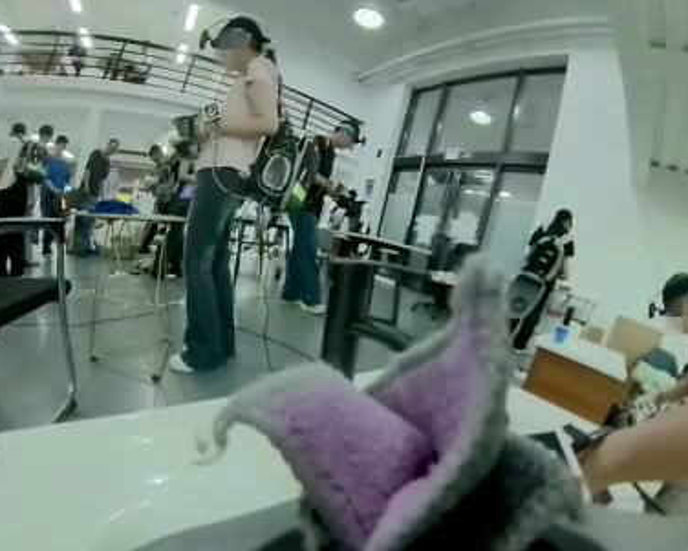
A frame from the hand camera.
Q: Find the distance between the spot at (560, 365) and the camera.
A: Approx. 0.87 meters
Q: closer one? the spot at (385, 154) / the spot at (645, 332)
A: The spot at (645, 332)
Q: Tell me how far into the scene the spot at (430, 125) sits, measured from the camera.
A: Approx. 5.49 meters
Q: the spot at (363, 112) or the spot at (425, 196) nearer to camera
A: The spot at (425, 196)
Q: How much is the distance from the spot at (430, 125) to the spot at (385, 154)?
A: Approx. 1.13 meters
